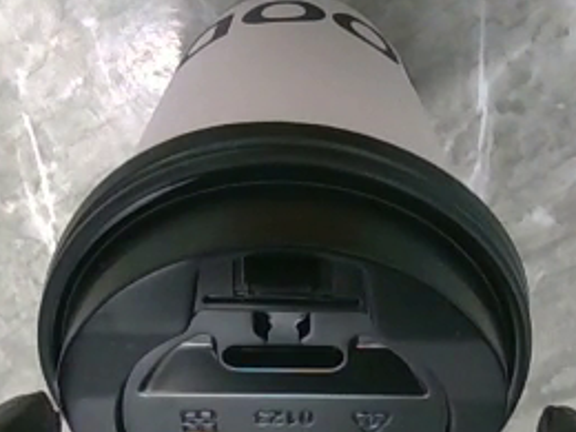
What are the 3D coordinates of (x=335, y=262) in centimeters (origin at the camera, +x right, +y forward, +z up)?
(0.7, 13.0, -0.7)

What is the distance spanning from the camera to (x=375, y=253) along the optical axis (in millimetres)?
129

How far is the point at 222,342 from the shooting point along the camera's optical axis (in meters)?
0.143

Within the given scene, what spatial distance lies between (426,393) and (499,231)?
3.0 cm

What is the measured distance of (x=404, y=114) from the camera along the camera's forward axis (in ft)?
0.542

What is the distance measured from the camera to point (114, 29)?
9.40 inches

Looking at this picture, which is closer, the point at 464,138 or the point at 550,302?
the point at 464,138

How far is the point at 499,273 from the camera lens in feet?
0.464

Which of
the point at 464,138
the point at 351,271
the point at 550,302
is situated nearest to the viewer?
the point at 351,271

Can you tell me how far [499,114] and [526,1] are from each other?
3.3 cm

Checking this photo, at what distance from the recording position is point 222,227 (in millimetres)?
129

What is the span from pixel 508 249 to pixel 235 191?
0.158ft

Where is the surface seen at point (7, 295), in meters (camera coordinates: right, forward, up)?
(-0.093, 0.290, -0.027)

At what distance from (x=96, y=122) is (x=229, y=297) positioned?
0.437ft

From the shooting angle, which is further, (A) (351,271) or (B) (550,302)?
(B) (550,302)

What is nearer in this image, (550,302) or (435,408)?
(435,408)

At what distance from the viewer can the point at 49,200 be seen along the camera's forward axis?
269 mm

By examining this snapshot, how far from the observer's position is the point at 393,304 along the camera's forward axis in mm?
134

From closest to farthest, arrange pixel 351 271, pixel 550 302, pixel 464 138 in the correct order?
pixel 351 271, pixel 464 138, pixel 550 302

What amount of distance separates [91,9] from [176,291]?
126mm

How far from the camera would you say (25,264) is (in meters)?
0.283

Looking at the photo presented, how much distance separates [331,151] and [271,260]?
20mm

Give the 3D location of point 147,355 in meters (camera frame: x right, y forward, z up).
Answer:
(-0.023, 0.143, -0.023)
